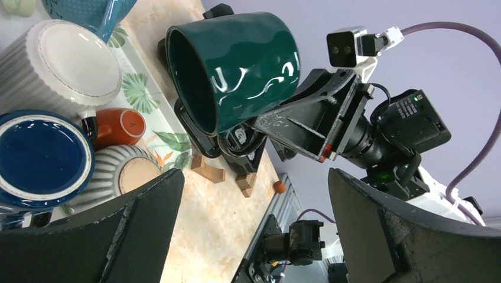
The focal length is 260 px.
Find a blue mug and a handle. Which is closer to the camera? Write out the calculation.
Blue mug: pixel (46, 145), depth ≈ 20.7 cm
Handle: pixel (109, 23), depth ≈ 31.1 cm
Comparison: 20.7 < 31.1
Answer: blue mug
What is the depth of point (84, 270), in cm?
6.4
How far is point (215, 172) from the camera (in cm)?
52.4
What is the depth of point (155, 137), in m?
0.424
